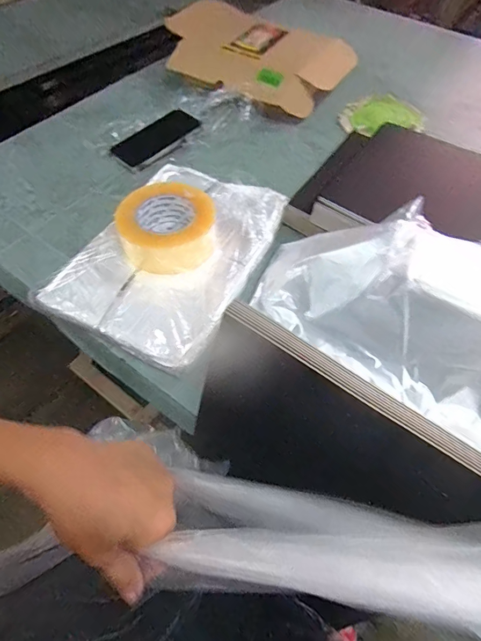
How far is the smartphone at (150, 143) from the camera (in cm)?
68.8
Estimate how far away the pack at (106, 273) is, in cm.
54.1
